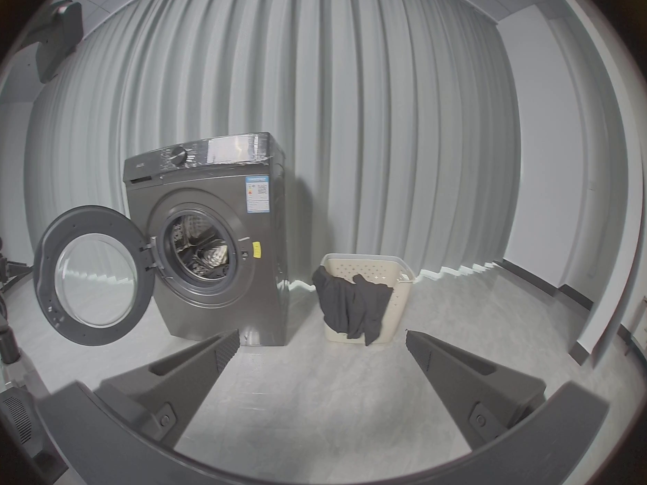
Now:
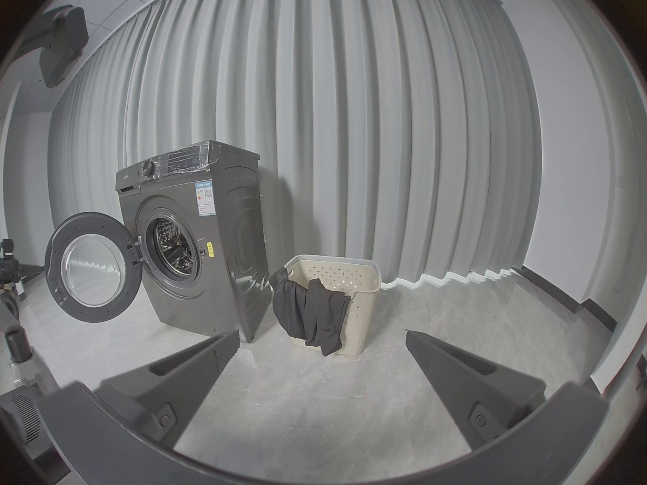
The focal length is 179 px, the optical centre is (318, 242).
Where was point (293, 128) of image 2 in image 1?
[316, 130]
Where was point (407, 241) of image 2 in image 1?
[410, 239]
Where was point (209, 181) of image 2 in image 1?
[265, 175]
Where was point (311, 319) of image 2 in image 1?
[359, 311]
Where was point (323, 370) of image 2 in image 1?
[364, 360]
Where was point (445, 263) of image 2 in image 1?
[441, 258]
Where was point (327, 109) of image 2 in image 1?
[347, 116]
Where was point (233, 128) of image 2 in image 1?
[250, 126]
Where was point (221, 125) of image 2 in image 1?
[238, 122]
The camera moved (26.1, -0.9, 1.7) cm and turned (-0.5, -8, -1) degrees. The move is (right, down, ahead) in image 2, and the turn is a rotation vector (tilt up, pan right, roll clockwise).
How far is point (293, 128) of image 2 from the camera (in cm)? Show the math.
Match in image 1: (316, 130)
Lens distortion: too large to triangulate
Estimated depth ≈ 88.5 cm
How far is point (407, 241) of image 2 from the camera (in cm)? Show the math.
Match in image 1: (410, 239)
Lens distortion: too large to triangulate
Estimated depth ≈ 111.9 cm
